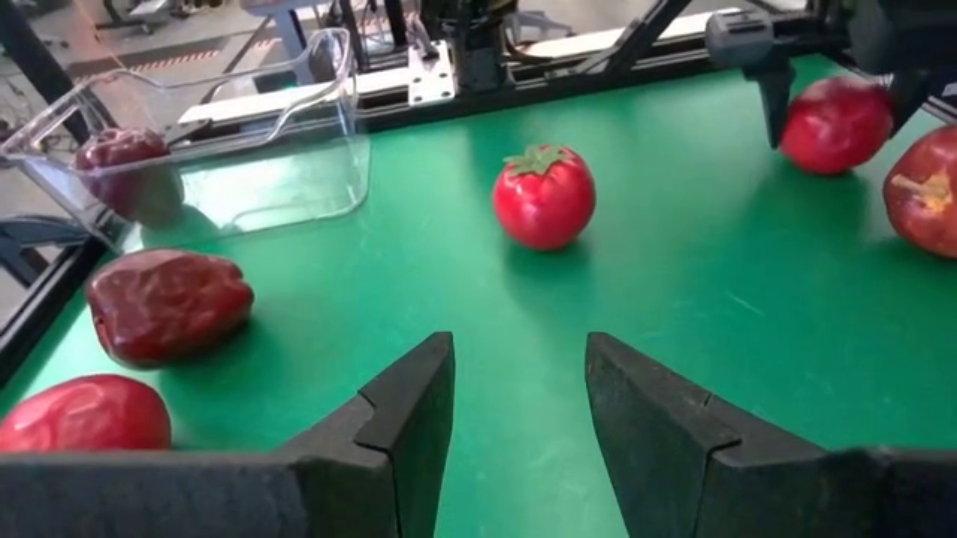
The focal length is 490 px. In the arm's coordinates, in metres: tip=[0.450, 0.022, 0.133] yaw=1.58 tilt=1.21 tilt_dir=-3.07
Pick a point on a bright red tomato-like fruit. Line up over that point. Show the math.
Bright red tomato-like fruit: at (839, 126)
Going straight down, the gripper lands: below the picture
Error right in the picture ≈ 0.219 m
Error up in the picture ≈ 0.240 m
Picture right, in the arm's axes = (cos(yaw), sin(yaw)) = (cos(1.58), sin(1.58)) = (-0.009, 1.000)
Picture up, in the arm's axes = (-sin(yaw), cos(yaw)) = (-1.000, -0.009)
Move = error right × picture right + error up × picture up = 0.219 × (-0.009, 1.000) + 0.240 × (-1.000, -0.009) = (-0.242, 0.217) m
New position = tip + move = (0.450, 0.022) + (-0.242, 0.217) = (0.208, 0.239) m
Length of the move = √((-0.242)² + 0.217²) = 0.325 m
Already lined up (within 0.02 m)? 0.325 ≥ 0.02, so no
